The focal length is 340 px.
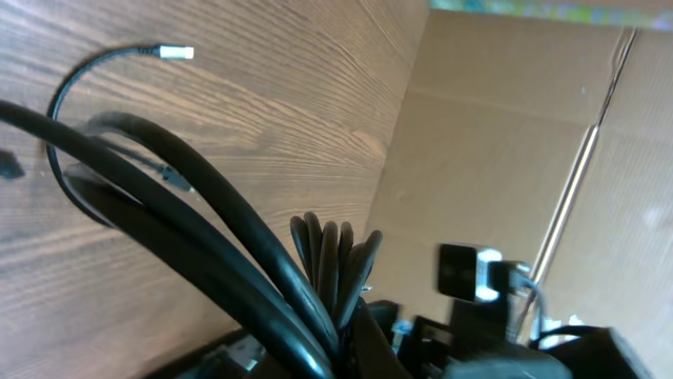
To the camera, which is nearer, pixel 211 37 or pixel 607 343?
pixel 607 343

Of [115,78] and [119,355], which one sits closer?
[115,78]

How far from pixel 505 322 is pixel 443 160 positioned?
2.273 feet

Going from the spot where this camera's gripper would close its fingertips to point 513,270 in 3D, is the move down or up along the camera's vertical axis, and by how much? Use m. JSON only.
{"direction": "down", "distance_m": 0.025}

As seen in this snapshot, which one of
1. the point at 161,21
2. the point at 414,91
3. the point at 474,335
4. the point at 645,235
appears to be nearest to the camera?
the point at 474,335

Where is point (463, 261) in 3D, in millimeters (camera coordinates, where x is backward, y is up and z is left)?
(-258, -54, -95)

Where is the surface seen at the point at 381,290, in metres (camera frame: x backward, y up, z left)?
(-0.964, -0.281, -0.123)

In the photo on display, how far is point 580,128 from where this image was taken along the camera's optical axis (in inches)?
29.88

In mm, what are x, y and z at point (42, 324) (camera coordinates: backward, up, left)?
(-292, -116, 254)

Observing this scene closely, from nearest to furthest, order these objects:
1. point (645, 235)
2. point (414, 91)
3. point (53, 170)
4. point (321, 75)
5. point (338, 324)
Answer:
point (338, 324), point (53, 170), point (321, 75), point (645, 235), point (414, 91)

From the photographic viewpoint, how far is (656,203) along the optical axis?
704 mm

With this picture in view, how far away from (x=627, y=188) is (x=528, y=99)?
0.282 meters

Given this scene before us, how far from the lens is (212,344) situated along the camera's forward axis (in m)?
0.509

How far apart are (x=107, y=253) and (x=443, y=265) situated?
30.8 cm

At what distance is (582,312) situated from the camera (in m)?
0.760

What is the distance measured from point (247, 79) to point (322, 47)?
0.543 feet

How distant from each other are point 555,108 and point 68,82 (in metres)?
0.884

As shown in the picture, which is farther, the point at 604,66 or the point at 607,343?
the point at 604,66

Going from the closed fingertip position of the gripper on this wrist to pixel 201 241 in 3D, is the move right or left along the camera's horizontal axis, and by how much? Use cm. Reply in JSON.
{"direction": "left", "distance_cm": 2.6}

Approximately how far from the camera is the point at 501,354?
181 millimetres

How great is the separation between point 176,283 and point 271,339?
0.402 meters

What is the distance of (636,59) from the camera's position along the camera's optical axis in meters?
0.717

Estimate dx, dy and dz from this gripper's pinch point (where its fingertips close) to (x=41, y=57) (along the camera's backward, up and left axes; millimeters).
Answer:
(-142, 127, 207)

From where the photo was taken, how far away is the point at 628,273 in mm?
725

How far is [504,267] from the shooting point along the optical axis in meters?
0.250

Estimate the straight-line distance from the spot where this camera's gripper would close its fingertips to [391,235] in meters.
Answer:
0.872

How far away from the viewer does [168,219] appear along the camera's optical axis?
69 millimetres
